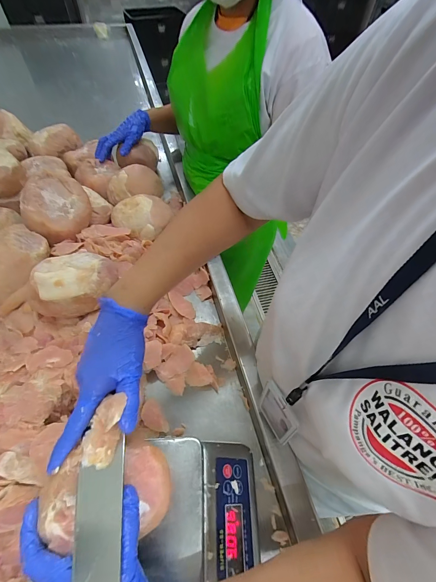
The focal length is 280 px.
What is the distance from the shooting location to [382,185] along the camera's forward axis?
19.9 centimetres

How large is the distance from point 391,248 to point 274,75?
0.49 meters

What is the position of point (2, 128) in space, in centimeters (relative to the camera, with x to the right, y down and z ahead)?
(-73.6, -55.4, 96.0)

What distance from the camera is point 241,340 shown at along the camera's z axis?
54.0 cm

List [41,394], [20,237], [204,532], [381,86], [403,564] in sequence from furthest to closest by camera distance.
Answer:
[20,237]
[41,394]
[204,532]
[403,564]
[381,86]

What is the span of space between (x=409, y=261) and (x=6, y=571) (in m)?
0.58

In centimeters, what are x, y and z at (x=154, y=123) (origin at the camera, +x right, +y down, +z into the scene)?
(-19.0, -49.8, 83.9)

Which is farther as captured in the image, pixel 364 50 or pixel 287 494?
pixel 287 494

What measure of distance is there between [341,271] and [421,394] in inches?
3.93

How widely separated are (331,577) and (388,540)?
0.197ft

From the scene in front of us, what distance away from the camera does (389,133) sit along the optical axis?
19.3 centimetres

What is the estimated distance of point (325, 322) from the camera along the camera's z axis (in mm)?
249

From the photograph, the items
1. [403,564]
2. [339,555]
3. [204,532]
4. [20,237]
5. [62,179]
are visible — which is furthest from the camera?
[62,179]

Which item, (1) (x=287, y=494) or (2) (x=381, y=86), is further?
(1) (x=287, y=494)

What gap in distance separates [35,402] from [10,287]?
21.2cm

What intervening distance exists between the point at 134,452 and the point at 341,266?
26.6cm

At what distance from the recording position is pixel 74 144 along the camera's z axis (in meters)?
0.92

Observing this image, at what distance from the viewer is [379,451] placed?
21.2 cm

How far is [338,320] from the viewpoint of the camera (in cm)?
23.6

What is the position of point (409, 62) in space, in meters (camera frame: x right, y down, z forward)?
(0.122, -0.146, 0.179)

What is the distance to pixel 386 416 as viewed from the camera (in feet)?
0.67

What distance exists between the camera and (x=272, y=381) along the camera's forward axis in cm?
36.3

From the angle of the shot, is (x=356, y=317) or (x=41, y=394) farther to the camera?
(x=41, y=394)
